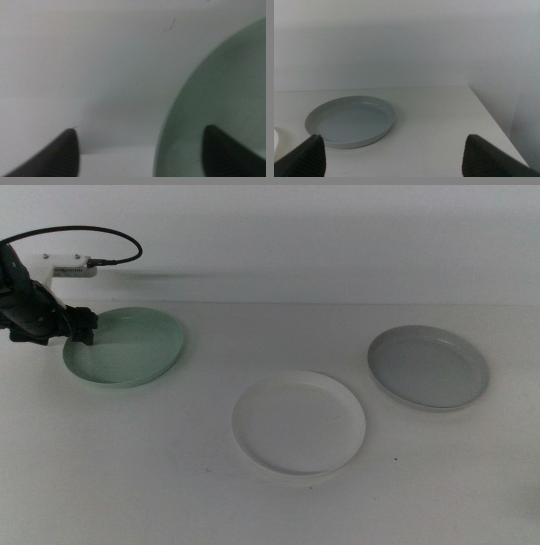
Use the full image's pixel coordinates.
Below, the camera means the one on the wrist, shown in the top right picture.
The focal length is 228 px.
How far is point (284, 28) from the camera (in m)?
0.601
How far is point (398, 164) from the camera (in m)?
0.375
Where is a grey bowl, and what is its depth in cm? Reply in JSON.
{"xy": [351, 120], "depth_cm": 49.4}
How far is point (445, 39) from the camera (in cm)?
60.1
